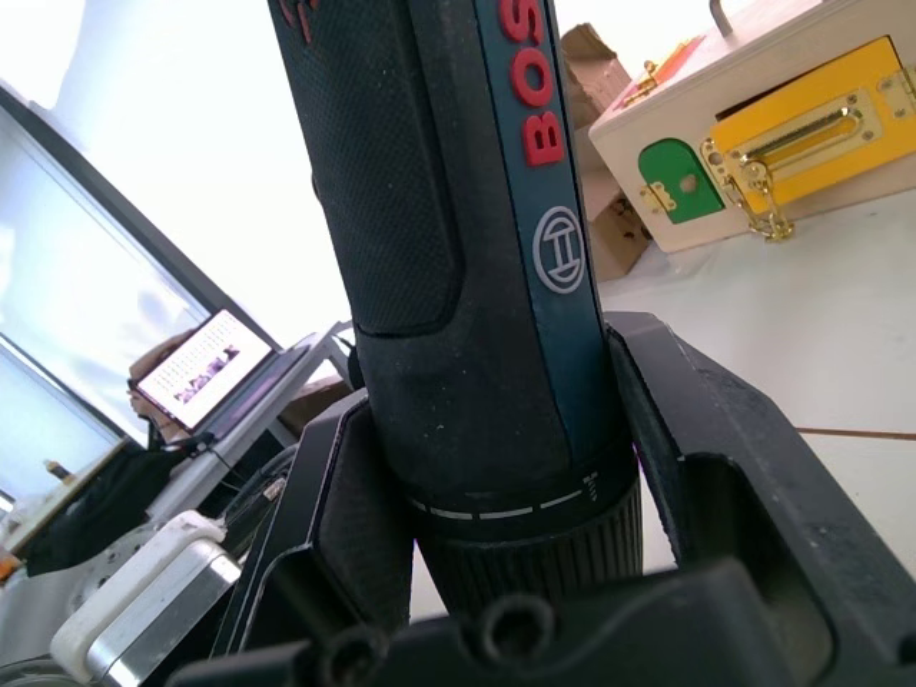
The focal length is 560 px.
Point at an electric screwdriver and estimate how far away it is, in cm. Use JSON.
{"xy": [431, 106], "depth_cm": 6.0}
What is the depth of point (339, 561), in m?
0.062
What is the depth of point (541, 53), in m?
0.065
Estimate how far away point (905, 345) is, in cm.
26.6
